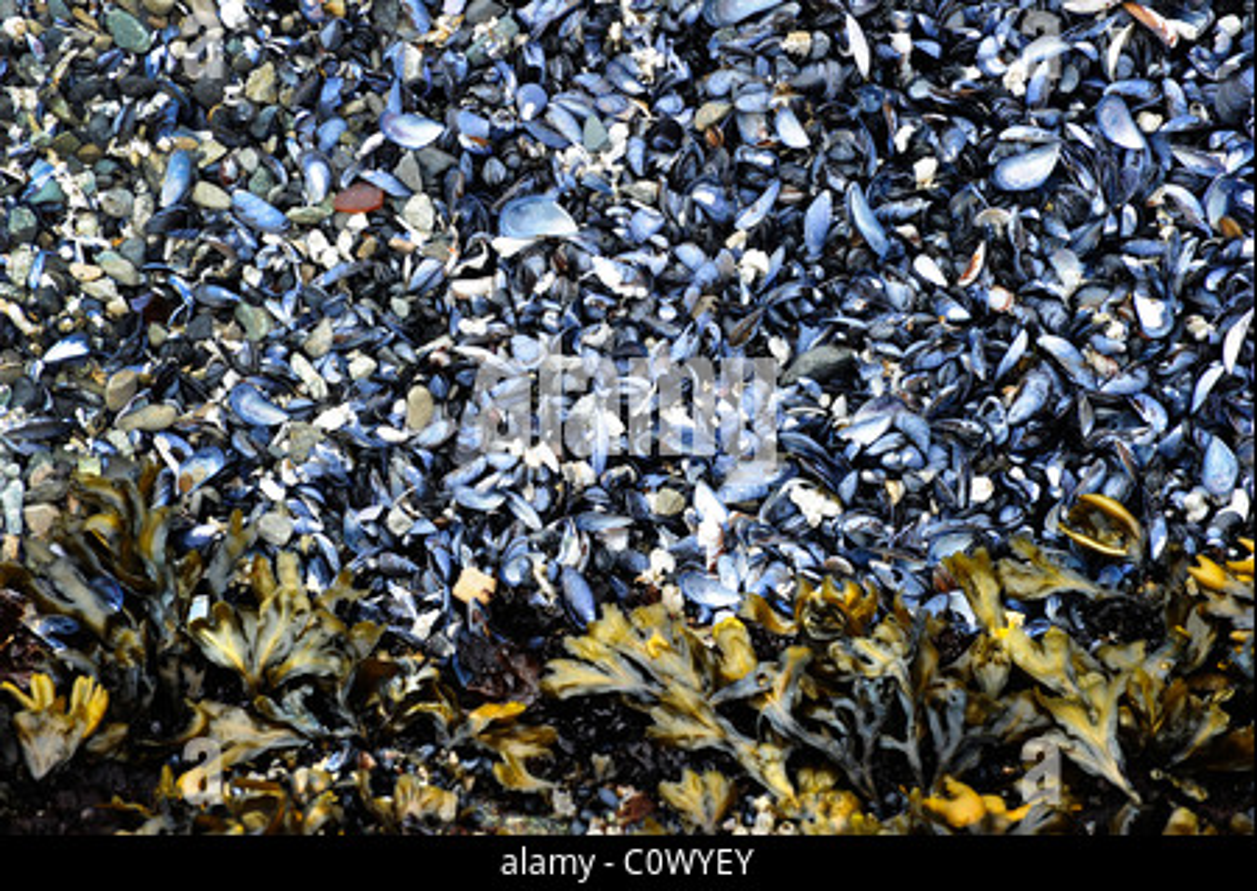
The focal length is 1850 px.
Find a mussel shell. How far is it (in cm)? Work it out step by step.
Position in the image: (534, 219)
Edge pixels: (501, 216), (579, 227)
Size in pixels = sqrt((579 - 501)**2 + (227 - 216)**2) = 79 px
Actual size ~ 5.8 cm
Depth = focal length * actual size / size in pixels = 1850 * 5.8 / 79 = 135.8 cm
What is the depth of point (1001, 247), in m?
1.335
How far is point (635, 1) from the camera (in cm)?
136.4
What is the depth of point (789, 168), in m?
1.354
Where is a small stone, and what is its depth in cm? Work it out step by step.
Position in the image: (819, 364)
Edge pixels: (783, 378), (853, 353)
Size in pixels = sqrt((853 - 783)**2 + (378 - 353)**2) = 74 px
Actual size ~ 5.4 cm
Depth = focal length * actual size / size in pixels = 1850 * 5.4 / 74 = 135.0 cm
